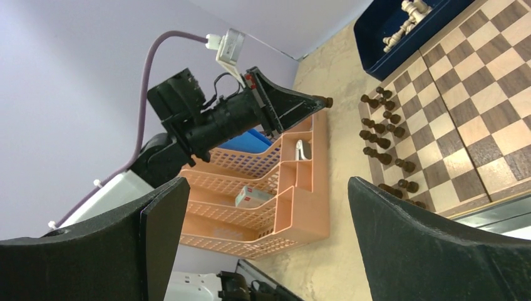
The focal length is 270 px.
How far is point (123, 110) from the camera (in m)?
0.768
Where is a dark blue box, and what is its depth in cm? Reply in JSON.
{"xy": [379, 23], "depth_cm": 59.1}
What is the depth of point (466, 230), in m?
0.078
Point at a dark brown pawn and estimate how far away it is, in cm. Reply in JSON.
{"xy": [410, 186], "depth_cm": 35.9}
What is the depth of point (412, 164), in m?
0.377
